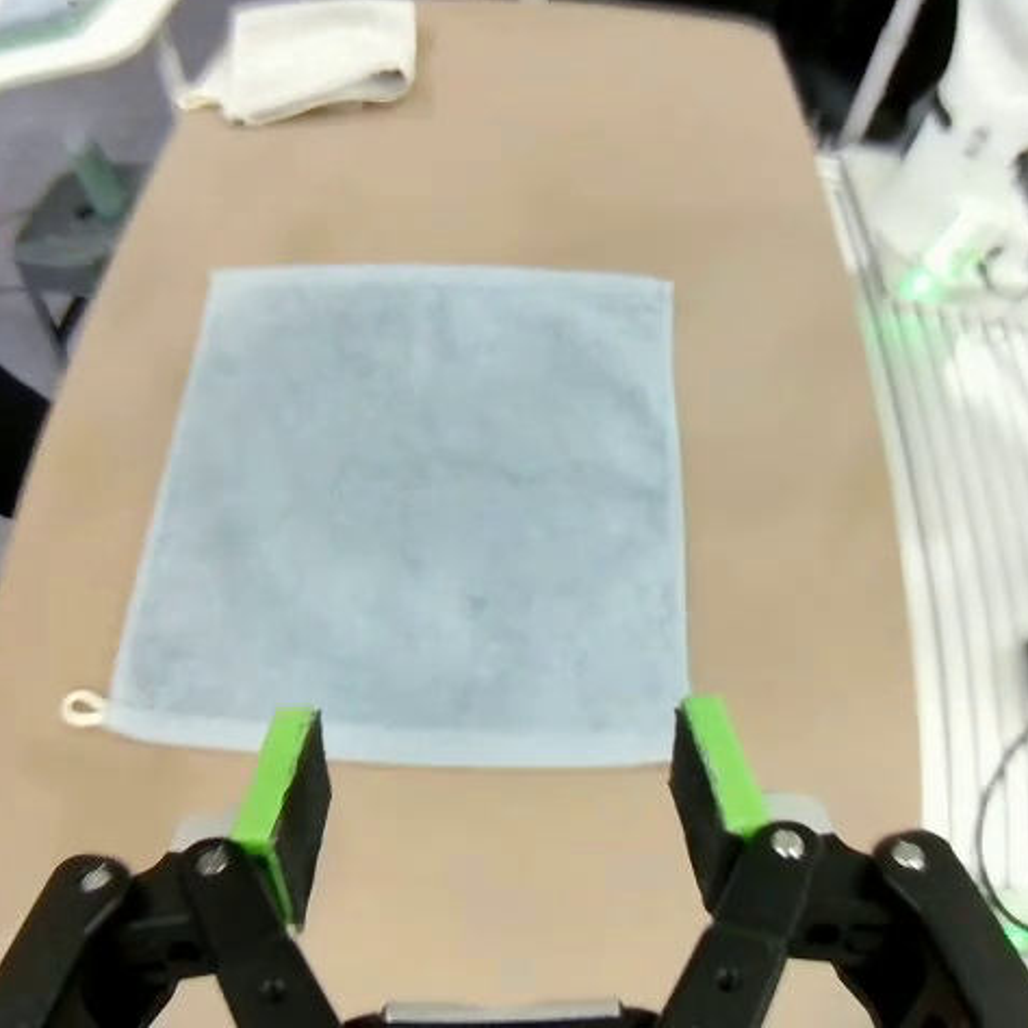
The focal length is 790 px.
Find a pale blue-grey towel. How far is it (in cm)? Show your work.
Location: (413, 510)
Edge pixels: (156, 502), (682, 526)
Span in pixels = sqrt((682 - 156)^2 + (526 - 502)^2) = 527 px
Real span: about 33.7 cm
Depth = focal length * real span / span in pixels = 790 * 33.7 / 527 = 50.5 cm
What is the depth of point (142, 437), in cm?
50.5
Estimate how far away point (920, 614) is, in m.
0.598
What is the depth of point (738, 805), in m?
0.109
